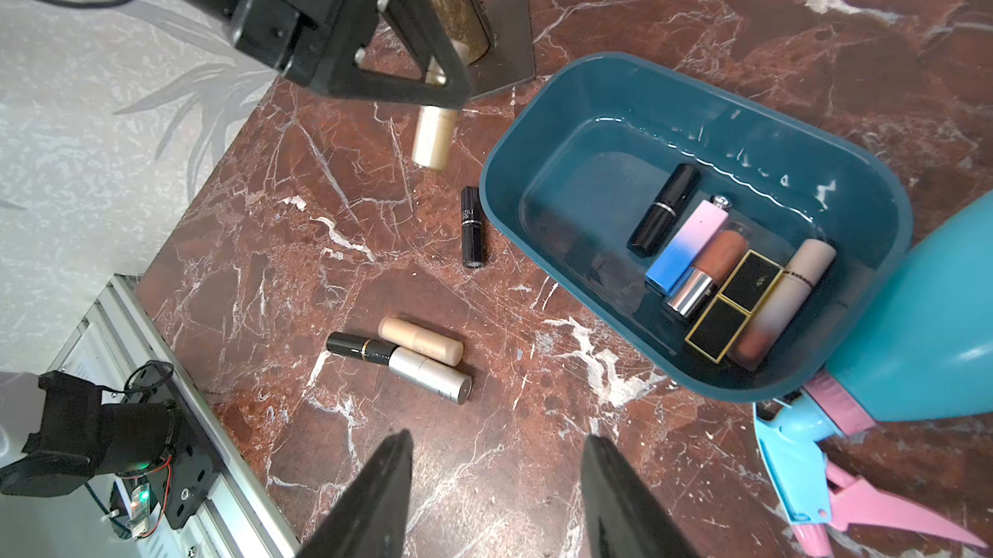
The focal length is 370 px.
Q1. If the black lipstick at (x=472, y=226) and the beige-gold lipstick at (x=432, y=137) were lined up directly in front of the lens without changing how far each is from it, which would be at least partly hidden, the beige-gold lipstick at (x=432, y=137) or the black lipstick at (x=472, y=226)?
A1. the black lipstick

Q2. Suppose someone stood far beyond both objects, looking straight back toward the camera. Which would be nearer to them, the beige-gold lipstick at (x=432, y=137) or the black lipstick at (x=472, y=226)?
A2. the black lipstick

